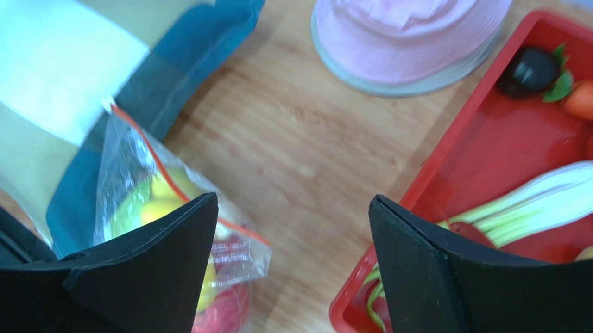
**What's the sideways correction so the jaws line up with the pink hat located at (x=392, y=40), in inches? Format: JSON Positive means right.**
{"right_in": 4.7}

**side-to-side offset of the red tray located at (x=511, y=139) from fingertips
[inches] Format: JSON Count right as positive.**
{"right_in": 11.5}

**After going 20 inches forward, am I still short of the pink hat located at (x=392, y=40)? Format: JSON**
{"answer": false}

